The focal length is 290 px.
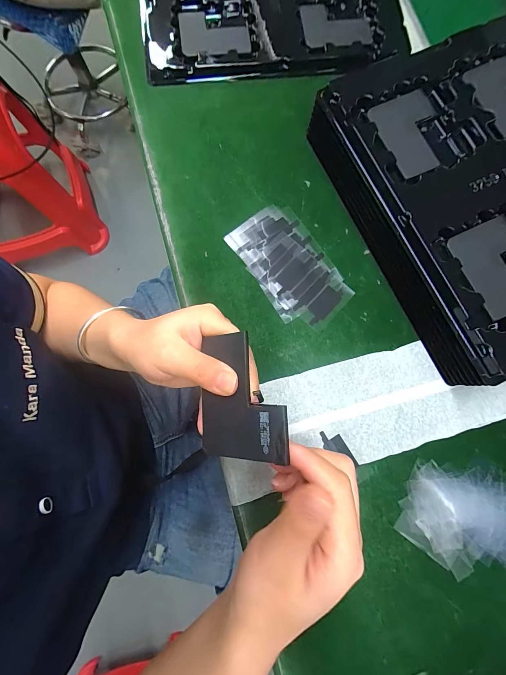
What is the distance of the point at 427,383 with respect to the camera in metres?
0.27

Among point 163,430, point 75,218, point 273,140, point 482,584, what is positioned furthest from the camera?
point 75,218

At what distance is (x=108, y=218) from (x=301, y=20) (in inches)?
51.77

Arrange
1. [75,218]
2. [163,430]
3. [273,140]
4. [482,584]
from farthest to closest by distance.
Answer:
[75,218] > [163,430] > [273,140] > [482,584]

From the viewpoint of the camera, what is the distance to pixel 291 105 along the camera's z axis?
1.054 ft

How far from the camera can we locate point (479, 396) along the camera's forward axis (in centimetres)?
27.3

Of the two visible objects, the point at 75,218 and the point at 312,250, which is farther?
the point at 75,218

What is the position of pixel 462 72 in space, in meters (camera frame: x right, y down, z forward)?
(0.195, -0.246, 0.272)

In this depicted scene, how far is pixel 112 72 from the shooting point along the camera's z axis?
108.8 centimetres

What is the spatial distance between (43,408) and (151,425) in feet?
0.70

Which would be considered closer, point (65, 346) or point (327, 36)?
point (65, 346)

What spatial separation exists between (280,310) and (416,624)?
28.5 centimetres

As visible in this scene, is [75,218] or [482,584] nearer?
[482,584]

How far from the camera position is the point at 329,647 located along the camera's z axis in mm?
232

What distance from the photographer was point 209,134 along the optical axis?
31.3cm

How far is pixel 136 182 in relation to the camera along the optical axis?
1.32 metres

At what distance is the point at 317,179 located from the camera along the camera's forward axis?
311 millimetres

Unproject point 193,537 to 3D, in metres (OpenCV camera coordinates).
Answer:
(-0.091, 0.303, 0.444)

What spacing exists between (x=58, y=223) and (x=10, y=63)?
0.38m

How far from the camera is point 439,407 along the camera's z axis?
0.27m

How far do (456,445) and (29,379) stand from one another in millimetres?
364

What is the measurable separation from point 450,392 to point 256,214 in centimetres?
25.4

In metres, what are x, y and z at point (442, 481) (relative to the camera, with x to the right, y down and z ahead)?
(0.168, 0.127, 0.258)
